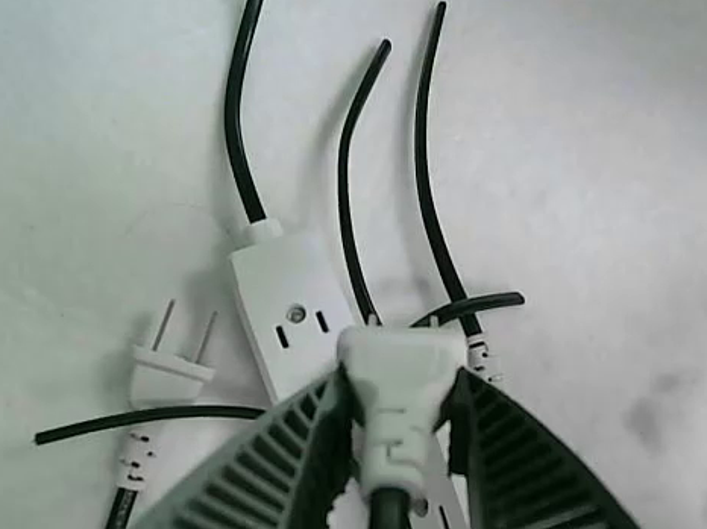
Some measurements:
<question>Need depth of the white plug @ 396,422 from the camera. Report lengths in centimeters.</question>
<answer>11.5 centimeters.</answer>
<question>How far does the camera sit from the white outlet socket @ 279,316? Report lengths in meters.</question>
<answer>0.199 meters.</answer>
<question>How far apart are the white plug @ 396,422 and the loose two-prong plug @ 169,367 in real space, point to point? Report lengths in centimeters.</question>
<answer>10.1 centimeters.</answer>
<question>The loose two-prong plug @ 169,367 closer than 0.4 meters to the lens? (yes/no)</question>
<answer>Yes.</answer>
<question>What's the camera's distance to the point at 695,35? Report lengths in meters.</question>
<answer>0.255 meters.</answer>
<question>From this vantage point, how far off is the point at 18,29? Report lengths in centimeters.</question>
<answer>23.1 centimeters.</answer>
